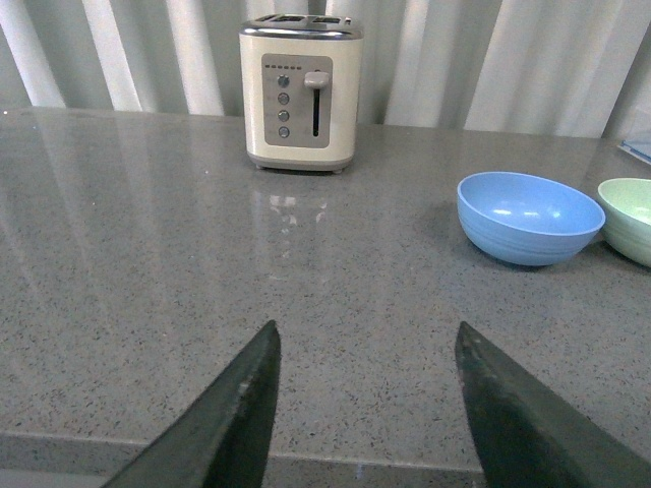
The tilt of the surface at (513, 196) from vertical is 27 deg.
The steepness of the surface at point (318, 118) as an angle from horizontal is 87 deg.
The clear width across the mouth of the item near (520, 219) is 13 centimeters.
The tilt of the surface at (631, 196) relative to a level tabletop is 63 deg.
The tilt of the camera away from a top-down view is 58 deg.
